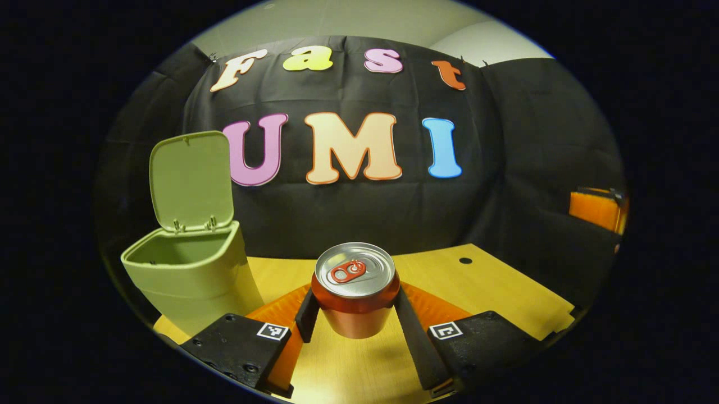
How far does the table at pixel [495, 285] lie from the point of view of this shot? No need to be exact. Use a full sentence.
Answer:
From the lens, the table at pixel [495, 285] is about 37 centimetres away.
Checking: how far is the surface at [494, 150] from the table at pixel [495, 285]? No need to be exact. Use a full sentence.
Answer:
The direct distance between the surface at [494, 150] and the table at pixel [495, 285] works out to 63 centimetres.
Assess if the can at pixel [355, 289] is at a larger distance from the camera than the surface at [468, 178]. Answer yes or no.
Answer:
No.
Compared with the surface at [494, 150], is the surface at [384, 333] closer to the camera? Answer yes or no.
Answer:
Yes.
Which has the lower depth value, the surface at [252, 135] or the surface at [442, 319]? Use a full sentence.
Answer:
Looking at the surface at [252, 135] and the surface at [442, 319], the camera sits closer to the surface at [442, 319].
